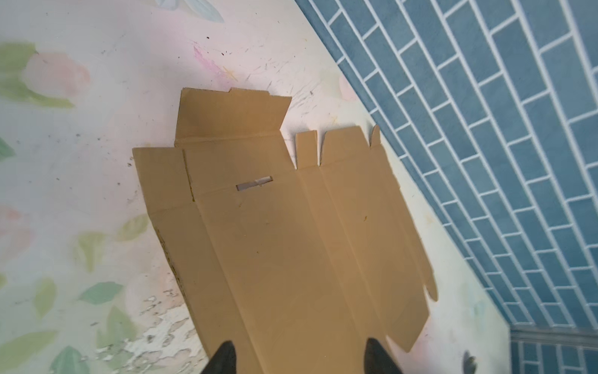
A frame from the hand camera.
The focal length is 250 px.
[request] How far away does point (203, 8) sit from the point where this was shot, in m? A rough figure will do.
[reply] About 0.35 m
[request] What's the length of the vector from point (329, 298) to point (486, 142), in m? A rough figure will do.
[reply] About 0.44 m
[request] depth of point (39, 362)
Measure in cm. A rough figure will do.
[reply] About 17 cm
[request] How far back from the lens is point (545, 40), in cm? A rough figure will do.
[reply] About 40 cm
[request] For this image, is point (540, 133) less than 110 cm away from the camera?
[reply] Yes
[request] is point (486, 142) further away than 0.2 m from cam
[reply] Yes
